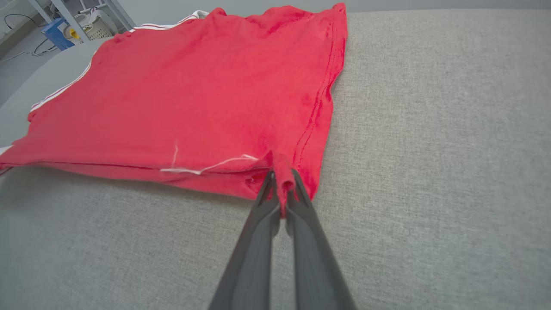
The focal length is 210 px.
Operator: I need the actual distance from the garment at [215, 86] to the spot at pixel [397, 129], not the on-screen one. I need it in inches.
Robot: 6.8 inches
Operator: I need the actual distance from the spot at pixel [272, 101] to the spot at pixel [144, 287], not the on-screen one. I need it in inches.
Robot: 6.9 inches
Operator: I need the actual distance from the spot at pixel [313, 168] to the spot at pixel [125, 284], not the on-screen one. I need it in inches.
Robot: 6.5 inches
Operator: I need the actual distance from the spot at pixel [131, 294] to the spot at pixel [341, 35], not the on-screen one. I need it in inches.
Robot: 11.4 inches
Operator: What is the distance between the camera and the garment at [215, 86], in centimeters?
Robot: 21.6 centimeters
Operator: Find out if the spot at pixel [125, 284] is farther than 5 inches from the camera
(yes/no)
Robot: yes
